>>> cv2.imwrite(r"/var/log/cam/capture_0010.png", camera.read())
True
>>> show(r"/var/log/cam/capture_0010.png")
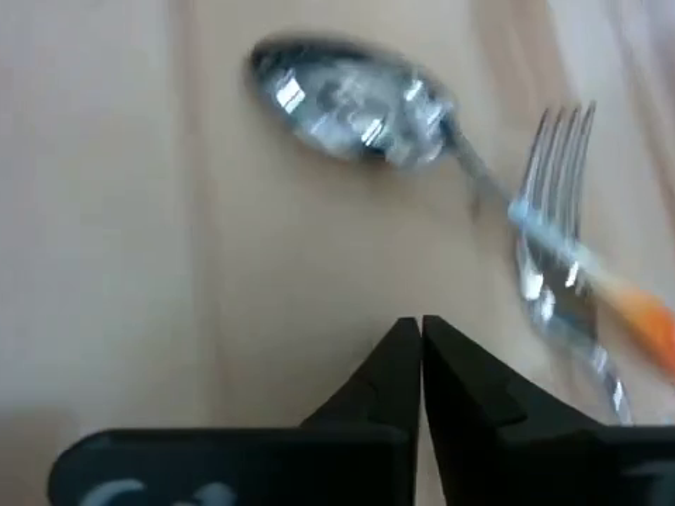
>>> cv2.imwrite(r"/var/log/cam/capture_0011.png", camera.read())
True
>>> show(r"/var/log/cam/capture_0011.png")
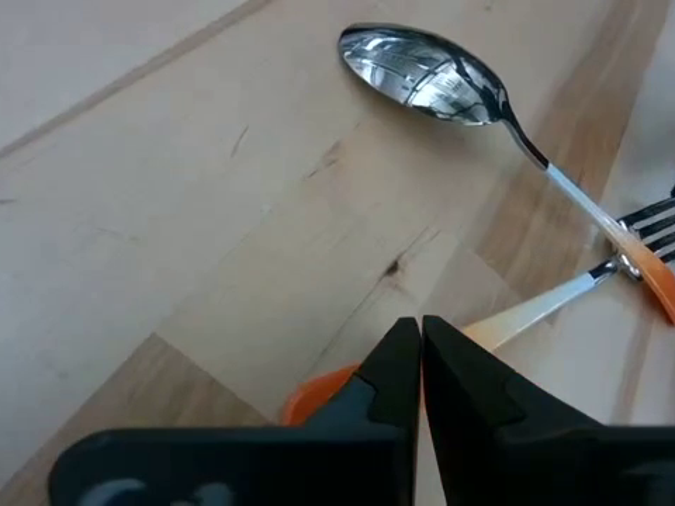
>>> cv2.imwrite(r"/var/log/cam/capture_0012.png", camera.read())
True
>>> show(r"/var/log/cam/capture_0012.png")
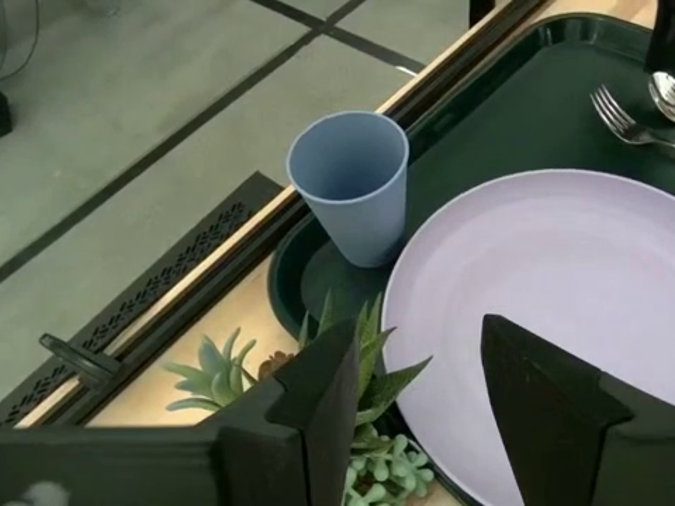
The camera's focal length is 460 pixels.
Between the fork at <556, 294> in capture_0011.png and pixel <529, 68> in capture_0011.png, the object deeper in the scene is pixel <529, 68> in capture_0011.png.
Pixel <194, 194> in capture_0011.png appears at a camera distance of 0.103 metres.
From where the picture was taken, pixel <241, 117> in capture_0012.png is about 1.958 metres away.
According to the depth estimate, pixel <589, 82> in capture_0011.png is 0.193 metres from the camera.
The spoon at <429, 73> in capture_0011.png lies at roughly 0.129 metres from the camera.
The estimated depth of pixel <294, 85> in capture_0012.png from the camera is 2.012 metres.
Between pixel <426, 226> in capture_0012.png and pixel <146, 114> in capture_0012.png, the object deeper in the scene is pixel <146, 114> in capture_0012.png.
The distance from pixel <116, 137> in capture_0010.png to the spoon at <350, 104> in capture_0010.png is 0.054 metres.
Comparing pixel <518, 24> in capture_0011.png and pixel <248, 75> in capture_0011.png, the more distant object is pixel <518, 24> in capture_0011.png.
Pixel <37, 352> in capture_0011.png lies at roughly 0.082 metres from the camera.
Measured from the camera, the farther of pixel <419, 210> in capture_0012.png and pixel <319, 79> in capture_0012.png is pixel <319, 79> in capture_0012.png.
